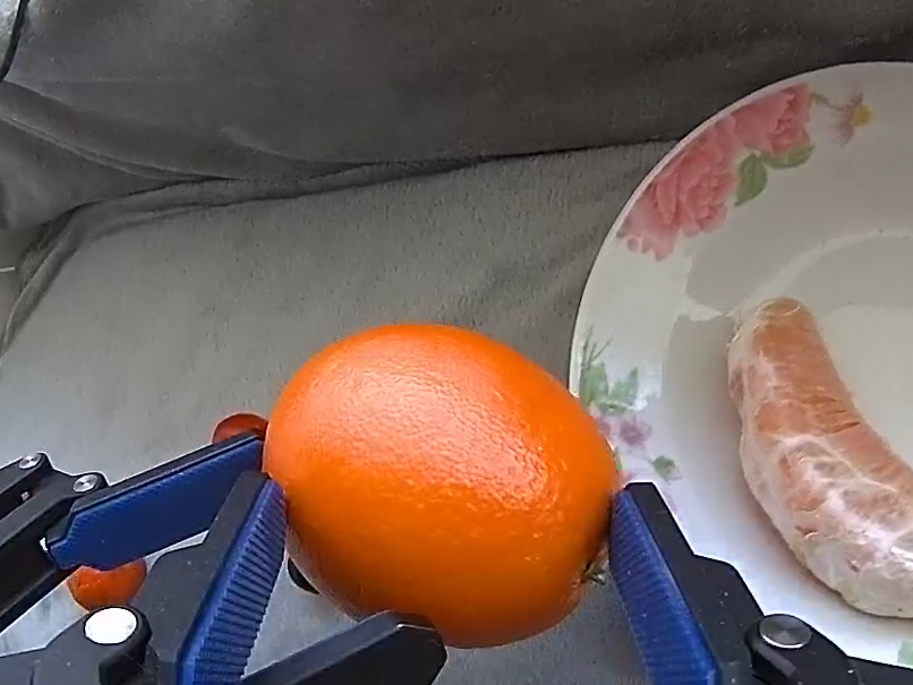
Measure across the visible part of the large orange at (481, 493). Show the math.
True span ≈ 6.5 cm
Opposite edges: (268, 429), (605, 531)
Apparent span = sqrt((605 - 268)^2 + (531 - 429)^2) = 352 px
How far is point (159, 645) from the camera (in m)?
0.074
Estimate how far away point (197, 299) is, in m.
0.359
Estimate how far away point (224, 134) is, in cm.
31.5
